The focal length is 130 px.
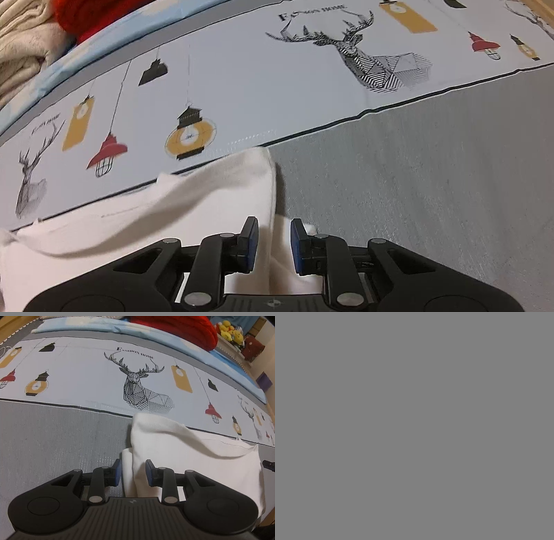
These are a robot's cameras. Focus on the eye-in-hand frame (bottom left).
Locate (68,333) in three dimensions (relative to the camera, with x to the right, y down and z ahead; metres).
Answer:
(-0.259, -0.383, 0.346)

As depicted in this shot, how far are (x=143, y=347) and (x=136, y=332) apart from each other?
0.112 metres

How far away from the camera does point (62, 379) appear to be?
24.3cm

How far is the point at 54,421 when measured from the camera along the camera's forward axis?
19.9 centimetres

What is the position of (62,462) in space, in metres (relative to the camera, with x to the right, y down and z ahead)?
(-0.112, 0.049, 0.175)

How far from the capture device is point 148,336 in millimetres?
440

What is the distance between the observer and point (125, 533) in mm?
39

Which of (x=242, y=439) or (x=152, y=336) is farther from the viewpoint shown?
(x=152, y=336)

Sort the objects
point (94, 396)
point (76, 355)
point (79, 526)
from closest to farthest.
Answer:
point (79, 526)
point (94, 396)
point (76, 355)

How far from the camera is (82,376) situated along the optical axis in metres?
0.261

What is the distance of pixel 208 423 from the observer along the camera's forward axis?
1.000ft

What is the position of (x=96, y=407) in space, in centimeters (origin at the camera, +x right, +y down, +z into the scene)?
(-7.3, -4.6, 23.4)

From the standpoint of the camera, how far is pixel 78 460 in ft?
0.604

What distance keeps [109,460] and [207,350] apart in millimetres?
890

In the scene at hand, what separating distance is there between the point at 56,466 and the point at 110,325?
0.570 meters

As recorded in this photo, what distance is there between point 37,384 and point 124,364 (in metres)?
0.233

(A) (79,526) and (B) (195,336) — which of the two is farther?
(B) (195,336)

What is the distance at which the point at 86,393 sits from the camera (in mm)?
243

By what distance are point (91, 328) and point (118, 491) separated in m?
0.577

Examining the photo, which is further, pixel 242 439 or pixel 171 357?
pixel 171 357

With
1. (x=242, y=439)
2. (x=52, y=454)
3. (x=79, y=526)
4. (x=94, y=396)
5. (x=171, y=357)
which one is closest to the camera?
(x=79, y=526)

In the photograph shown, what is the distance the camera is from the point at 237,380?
1.889 feet

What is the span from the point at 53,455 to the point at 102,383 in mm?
180
